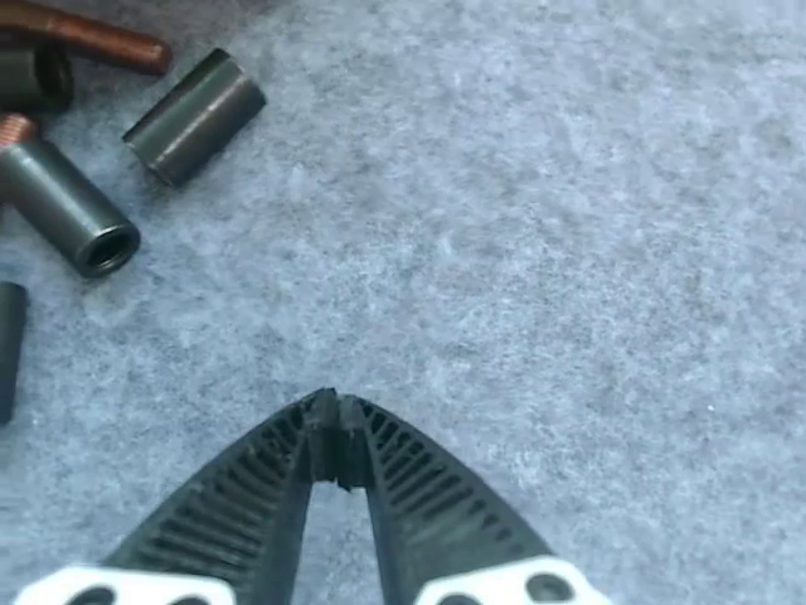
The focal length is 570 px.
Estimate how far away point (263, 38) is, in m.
0.161
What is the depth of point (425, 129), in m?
0.155
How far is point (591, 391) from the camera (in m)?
0.142
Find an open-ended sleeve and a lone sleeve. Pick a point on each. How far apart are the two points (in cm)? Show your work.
Open-ended sleeve: pixel (63, 208), depth: about 13.8 cm
Lone sleeve: pixel (195, 116), depth: about 14.1 cm
Offset in the image plane: about 3.9 cm
Depth offset = 14.1 - 13.8 = 0.3 cm
Distance = sqrt(offset in the image plane^2 + depth offset^2) = sqrt(3.9^2 + 0.3^2) = 3.9 cm
